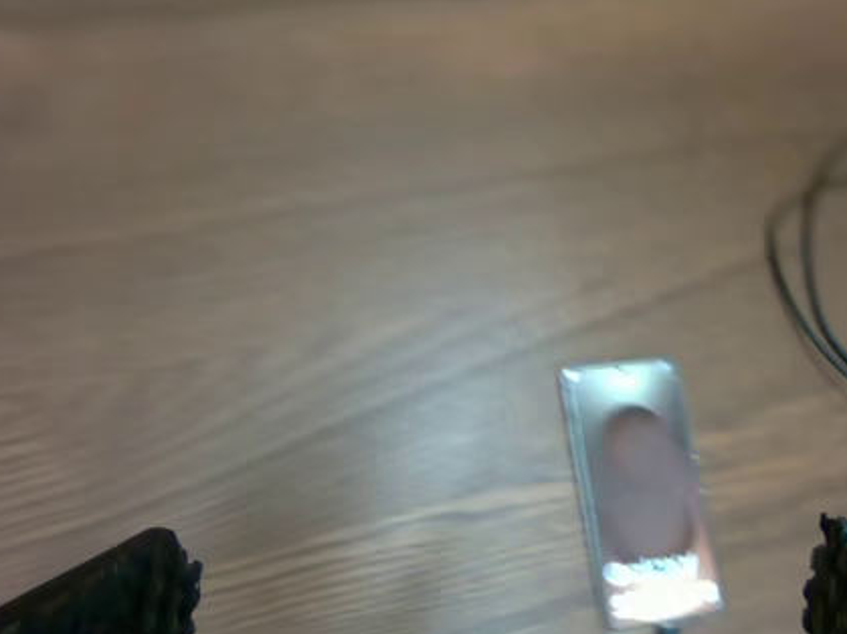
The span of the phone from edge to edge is 8.1 centimetres.
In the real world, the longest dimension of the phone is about 16.4 centimetres.
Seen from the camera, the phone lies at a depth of 40.6 centimetres.
